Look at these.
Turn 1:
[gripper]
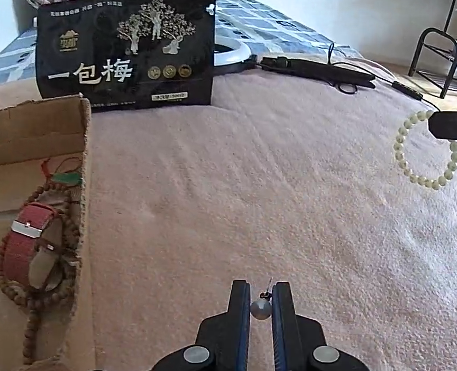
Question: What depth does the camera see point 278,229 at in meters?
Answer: 0.263

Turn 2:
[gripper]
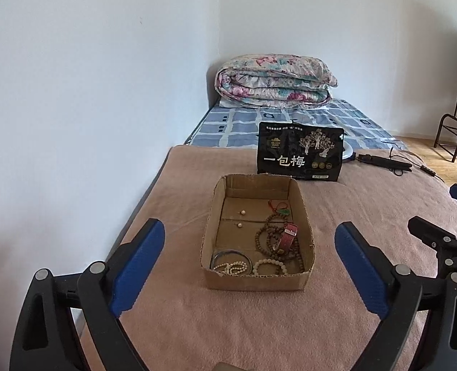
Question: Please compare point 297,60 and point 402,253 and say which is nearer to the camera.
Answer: point 402,253

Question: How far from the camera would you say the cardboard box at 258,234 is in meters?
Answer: 0.431

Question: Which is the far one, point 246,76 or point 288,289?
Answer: point 246,76

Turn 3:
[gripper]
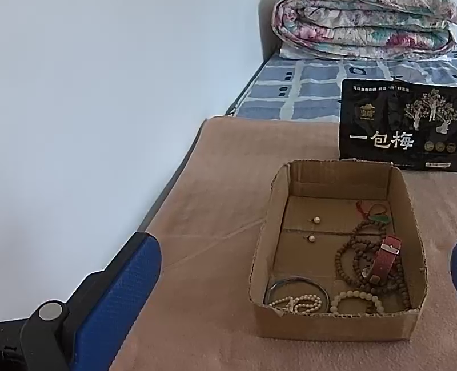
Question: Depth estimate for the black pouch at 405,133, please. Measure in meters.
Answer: 0.535

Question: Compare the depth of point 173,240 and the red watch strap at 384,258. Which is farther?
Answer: point 173,240

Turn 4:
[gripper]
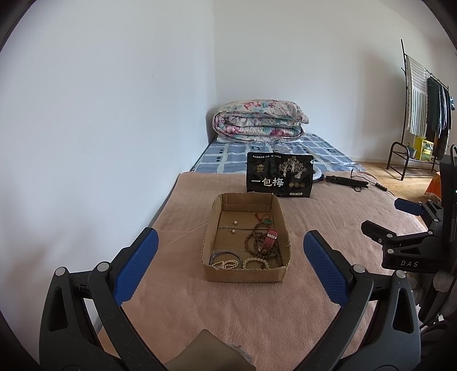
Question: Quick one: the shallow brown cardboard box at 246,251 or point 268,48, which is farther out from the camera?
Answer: point 268,48

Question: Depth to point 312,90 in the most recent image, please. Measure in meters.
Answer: 1.503

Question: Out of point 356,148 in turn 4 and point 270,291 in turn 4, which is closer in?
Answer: point 270,291 in turn 4

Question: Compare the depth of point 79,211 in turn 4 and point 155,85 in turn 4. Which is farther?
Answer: point 155,85 in turn 4

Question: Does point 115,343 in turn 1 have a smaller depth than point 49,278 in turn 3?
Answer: yes

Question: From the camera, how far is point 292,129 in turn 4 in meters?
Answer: 1.286

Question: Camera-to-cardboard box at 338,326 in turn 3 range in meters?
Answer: 0.300

